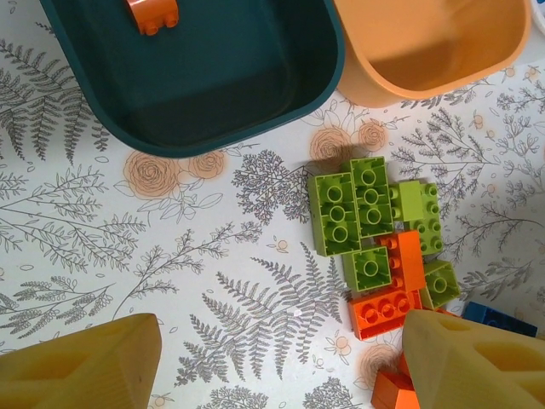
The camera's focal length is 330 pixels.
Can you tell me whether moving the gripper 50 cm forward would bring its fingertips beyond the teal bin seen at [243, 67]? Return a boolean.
true

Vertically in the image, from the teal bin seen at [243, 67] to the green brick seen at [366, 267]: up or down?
down

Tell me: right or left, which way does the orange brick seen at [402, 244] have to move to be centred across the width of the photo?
left

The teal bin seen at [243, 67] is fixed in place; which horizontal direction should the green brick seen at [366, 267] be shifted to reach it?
left

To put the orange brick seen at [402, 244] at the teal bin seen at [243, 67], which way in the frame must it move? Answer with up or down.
up

